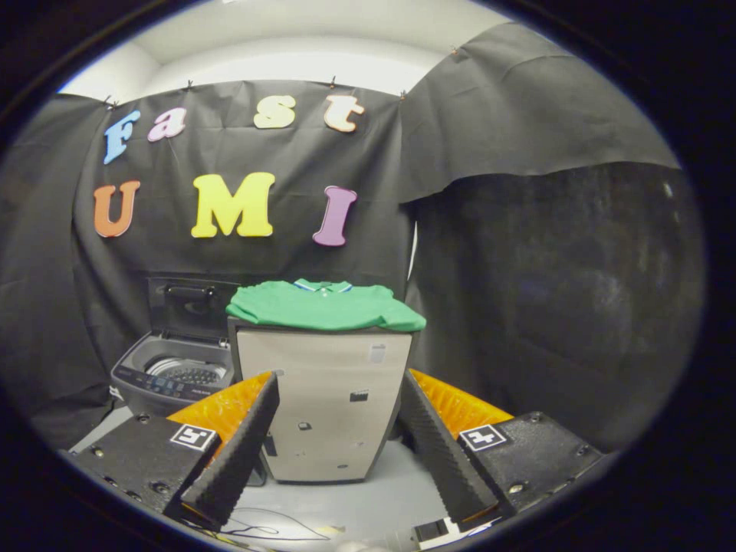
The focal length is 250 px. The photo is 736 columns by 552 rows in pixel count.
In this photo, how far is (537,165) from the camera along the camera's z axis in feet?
1.38

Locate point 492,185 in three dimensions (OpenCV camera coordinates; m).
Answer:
(0.384, -0.314, 0.655)

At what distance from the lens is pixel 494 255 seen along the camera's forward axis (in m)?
0.68

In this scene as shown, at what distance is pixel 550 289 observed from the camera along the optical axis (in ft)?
1.64

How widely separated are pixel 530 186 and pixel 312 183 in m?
0.85

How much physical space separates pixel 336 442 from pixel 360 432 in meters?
0.09

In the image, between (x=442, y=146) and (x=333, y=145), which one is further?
(x=333, y=145)

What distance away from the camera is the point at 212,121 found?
2.497 ft

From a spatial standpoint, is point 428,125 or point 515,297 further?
point 428,125

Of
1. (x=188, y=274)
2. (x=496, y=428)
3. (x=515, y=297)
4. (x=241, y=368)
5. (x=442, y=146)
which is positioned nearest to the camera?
(x=496, y=428)

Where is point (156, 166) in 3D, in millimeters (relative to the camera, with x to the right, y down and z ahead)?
(-924, -588, 715)

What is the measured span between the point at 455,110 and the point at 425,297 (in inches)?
33.58

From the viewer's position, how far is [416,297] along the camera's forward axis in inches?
43.36

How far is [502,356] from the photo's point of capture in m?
0.63

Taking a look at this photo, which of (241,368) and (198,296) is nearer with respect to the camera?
(241,368)

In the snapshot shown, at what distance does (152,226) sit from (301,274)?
0.77 metres

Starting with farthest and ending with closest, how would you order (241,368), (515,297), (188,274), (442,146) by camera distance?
(188,274) → (442,146) → (515,297) → (241,368)

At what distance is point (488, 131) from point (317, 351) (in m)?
0.79

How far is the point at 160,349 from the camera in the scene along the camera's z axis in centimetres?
62.0

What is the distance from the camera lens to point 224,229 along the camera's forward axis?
0.91 m

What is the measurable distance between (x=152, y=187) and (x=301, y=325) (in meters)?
1.04

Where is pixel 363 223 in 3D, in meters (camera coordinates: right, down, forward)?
(-0.020, -0.283, 1.156)

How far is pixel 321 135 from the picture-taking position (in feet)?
3.21
